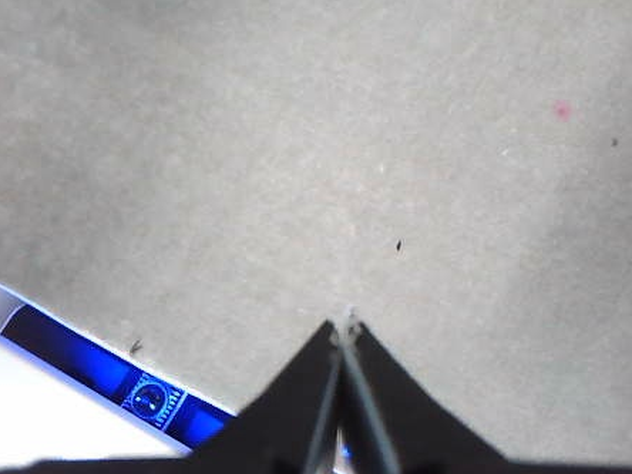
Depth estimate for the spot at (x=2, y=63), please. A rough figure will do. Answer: About 41 cm from the camera.
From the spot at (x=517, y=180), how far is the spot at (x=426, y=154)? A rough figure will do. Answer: Close to 6 cm.
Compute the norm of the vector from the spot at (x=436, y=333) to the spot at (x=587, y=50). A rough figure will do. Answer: Somewhere around 20 cm.
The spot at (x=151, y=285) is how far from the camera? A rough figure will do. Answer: It's roughly 38 cm from the lens.
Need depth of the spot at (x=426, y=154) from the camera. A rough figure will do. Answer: The spot at (x=426, y=154) sits about 39 cm away.
